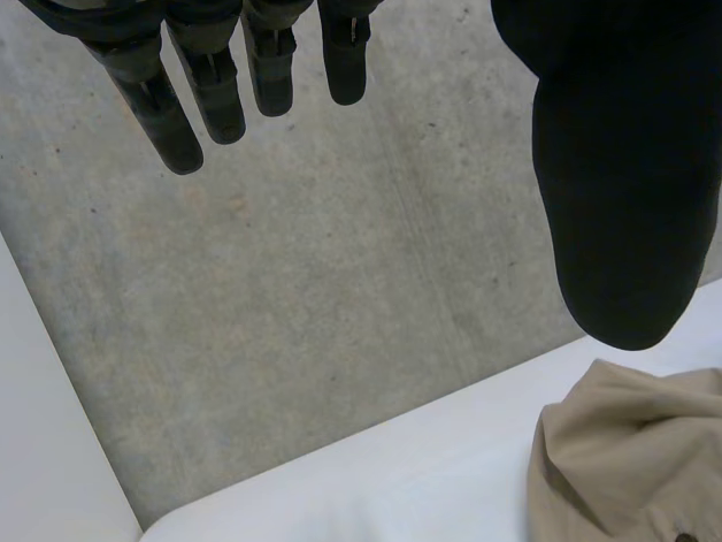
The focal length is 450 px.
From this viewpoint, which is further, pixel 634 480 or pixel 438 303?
pixel 438 303

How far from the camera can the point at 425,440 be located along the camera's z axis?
65.6 cm

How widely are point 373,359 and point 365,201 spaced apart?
25.3 cm

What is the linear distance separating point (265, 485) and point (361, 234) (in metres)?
0.410

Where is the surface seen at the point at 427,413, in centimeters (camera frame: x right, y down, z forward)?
(10.6, 22.9, 72.4)

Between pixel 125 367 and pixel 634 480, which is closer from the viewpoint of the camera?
pixel 634 480

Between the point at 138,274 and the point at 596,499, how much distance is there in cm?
62.7

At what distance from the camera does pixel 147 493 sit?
0.693 m

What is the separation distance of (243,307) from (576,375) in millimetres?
527

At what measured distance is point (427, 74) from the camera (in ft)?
2.303

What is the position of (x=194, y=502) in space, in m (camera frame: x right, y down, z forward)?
(-0.261, 0.364, 0.701)

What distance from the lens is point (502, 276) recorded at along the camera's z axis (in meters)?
0.753

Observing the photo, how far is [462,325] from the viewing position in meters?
0.751

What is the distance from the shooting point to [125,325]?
26.18 inches

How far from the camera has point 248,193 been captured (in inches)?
26.60

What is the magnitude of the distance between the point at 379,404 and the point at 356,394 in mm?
43

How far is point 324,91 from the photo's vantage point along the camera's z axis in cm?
67.8

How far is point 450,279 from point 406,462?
0.950 feet

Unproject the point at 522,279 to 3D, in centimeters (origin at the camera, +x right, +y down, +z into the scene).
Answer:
(27.2, 1.4, 76.0)

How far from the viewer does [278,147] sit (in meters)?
0.676

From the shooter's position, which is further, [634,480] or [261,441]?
[261,441]
